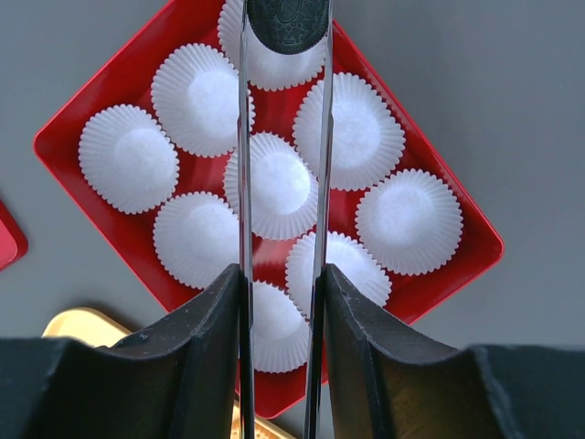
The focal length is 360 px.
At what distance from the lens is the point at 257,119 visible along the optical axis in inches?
10.18

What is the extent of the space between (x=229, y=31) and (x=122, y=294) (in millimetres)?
225

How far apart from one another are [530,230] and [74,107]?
1.094 ft

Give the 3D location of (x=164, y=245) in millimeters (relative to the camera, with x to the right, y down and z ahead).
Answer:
(-95, 17, 266)

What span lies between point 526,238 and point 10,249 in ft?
1.371

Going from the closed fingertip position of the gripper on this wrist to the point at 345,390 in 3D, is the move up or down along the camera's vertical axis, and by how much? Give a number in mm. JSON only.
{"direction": "down", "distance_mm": 22}

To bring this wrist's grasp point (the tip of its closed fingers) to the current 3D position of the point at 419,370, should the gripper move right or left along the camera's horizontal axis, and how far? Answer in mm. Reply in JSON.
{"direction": "right", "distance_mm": 19}

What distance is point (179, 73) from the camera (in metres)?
0.242

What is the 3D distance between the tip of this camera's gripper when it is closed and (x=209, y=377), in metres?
0.074

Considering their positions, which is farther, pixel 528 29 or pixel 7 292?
pixel 7 292

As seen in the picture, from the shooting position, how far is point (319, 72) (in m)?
0.238

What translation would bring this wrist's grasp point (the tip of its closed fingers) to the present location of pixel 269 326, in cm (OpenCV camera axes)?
(-1.3, 5.6, 11.4)

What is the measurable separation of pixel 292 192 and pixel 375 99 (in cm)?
8.2

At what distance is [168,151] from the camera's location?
25.7 cm

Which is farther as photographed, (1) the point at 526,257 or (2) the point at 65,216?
(2) the point at 65,216

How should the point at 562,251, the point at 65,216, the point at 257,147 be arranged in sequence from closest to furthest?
1. the point at 257,147
2. the point at 562,251
3. the point at 65,216

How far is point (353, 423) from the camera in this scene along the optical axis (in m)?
0.080

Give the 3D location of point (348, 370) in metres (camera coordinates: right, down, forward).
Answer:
(0.013, 0.035, 0.085)

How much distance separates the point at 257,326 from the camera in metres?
0.265

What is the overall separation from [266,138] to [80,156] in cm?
13.4

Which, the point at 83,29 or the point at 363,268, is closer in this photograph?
the point at 363,268

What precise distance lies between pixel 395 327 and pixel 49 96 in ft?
1.052

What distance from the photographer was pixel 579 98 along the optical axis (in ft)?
0.830

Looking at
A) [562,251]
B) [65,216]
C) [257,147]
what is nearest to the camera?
[257,147]

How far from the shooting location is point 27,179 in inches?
11.59

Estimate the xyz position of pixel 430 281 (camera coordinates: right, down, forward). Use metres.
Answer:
(0.095, 0.041, 0.248)

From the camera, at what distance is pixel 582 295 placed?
0.274 m
